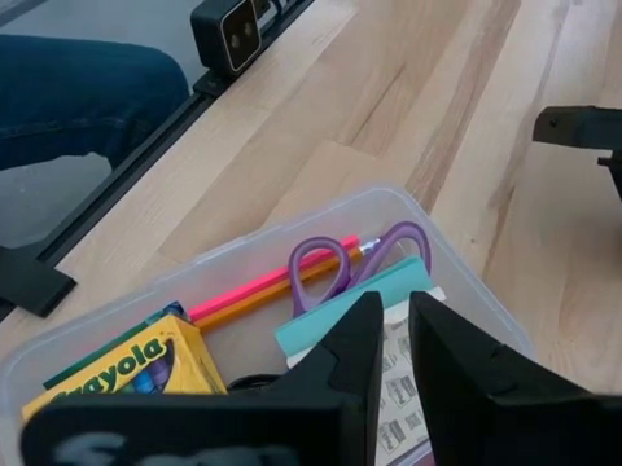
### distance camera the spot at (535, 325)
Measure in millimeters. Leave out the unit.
230

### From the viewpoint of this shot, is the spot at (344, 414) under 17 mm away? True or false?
false

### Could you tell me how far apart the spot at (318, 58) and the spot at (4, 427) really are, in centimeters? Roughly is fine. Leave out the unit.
32

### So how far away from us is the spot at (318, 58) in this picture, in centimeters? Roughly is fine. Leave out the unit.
36

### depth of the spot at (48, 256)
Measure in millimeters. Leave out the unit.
260

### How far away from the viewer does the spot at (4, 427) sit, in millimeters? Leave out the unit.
195

